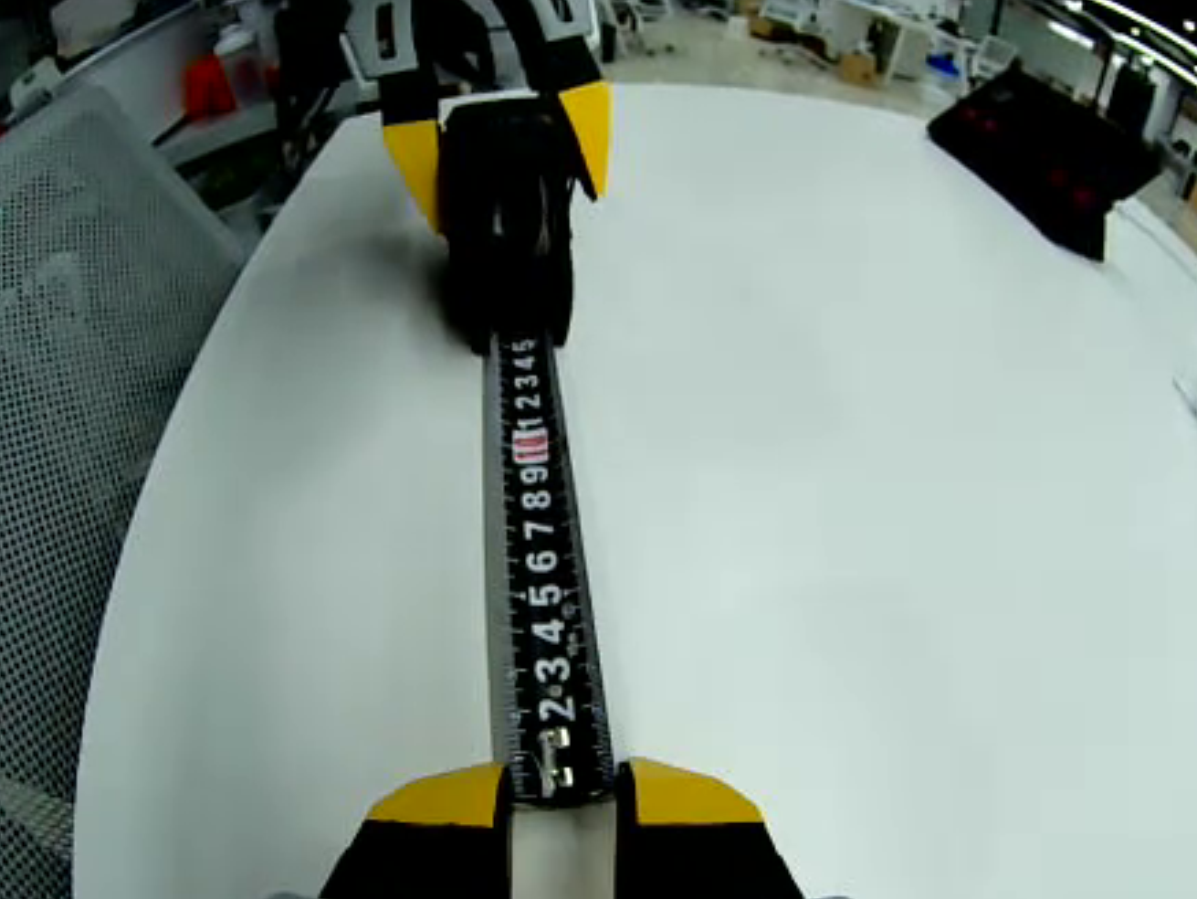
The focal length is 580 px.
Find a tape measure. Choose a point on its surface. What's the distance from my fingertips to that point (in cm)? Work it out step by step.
Where the fingertips would meet: pixel (582, 743), depth ≈ 12.5 cm
Tape measure: pixel (554, 741), depth ≈ 12.3 cm
Ahead = object depth - fingertip depth = 12.3 - 12.5 = -0.2 cm
Right of the fingertips ≈ -0.6 cm
Down from the fingertips ≈ -0.2 cm
Total distance = sqrt(ahead^2 + right^2 + down^2) = sqrt((-0.2)^2 + (-0.6)^2 + (-0.2)^2) = 0.7 cm
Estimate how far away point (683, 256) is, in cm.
24.7
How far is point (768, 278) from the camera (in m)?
0.237
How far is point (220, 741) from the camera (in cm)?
13.0
